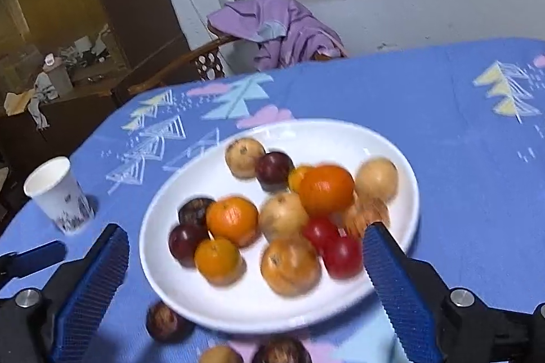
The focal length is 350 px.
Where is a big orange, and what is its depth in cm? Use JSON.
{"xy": [326, 187], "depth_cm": 26.5}
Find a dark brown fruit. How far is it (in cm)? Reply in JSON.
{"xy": [169, 321], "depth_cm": 23.9}
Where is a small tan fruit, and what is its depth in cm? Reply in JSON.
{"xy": [220, 360], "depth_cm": 20.0}
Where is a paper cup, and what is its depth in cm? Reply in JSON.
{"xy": [58, 196], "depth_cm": 36.7}
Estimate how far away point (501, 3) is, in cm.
98.9
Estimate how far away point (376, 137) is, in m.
0.333
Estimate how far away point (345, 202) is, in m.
0.264
